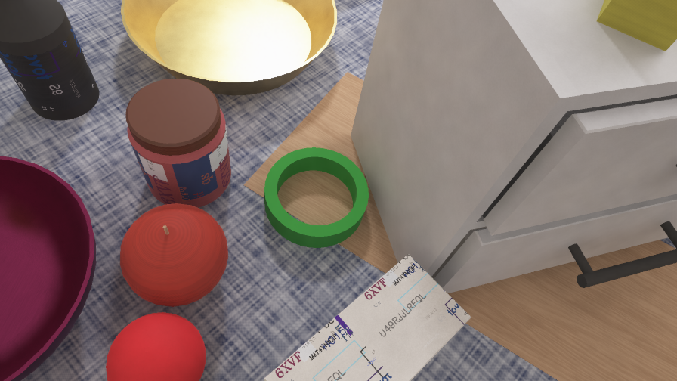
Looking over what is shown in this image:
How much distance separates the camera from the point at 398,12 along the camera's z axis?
13.42 inches

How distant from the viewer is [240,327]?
1.259 feet

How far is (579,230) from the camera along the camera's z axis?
35.3 centimetres

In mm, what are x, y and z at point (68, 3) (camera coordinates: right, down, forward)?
(-327, -227, 558)

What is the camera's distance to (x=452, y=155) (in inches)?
11.82

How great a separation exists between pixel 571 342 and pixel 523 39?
309 mm

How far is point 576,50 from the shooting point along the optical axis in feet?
0.73

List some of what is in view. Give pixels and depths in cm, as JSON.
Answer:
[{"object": "jar", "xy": [180, 141], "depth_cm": 35.4}, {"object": "ball", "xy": [157, 351], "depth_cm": 30.4}]

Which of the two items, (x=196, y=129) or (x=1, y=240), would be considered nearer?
(x=196, y=129)

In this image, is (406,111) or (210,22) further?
(210,22)

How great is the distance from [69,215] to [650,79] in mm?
407

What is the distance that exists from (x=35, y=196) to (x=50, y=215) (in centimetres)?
1.9

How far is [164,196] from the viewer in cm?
41.4

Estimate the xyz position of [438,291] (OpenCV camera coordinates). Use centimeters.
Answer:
(7.3, 7.3, 33.5)

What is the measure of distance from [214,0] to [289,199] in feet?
1.01

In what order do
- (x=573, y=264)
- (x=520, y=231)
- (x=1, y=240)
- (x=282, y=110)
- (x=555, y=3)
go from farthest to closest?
(x=282, y=110) → (x=573, y=264) → (x=1, y=240) → (x=520, y=231) → (x=555, y=3)

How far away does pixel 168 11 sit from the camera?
567 mm

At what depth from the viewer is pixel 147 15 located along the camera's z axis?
1.770 feet
